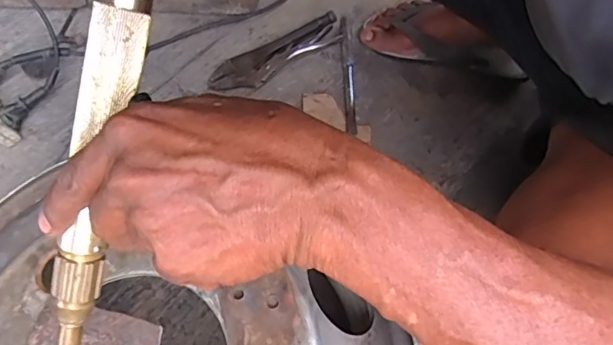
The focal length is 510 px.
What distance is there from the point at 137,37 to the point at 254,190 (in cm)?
10.7

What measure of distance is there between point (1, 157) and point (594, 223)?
27.96 inches

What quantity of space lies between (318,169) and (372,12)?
65.7 cm

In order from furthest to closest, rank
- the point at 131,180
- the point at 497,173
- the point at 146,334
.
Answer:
the point at 497,173 > the point at 146,334 > the point at 131,180

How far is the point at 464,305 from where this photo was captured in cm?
20.0

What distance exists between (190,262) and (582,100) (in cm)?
35.1

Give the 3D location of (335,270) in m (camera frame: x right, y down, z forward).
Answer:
(0.012, 0.040, 0.206)

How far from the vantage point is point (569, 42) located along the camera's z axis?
356 mm

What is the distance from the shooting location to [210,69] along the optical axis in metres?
0.76

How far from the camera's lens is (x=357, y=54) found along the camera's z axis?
2.513 feet

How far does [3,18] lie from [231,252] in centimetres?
79.4

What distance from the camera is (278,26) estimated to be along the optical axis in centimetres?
78.8

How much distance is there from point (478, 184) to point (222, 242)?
542 millimetres

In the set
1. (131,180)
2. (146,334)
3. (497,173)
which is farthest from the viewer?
(497,173)

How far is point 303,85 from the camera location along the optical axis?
746 mm

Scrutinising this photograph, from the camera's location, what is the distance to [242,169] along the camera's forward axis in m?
0.20

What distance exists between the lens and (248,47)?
79.4cm

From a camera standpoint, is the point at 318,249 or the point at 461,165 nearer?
the point at 318,249

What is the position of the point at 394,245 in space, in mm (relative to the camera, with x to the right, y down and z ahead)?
(35, 29, 202)

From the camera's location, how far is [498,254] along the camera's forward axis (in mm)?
199

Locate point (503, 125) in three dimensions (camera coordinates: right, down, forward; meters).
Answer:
(0.278, -0.066, 0.726)

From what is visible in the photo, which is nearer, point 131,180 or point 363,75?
point 131,180
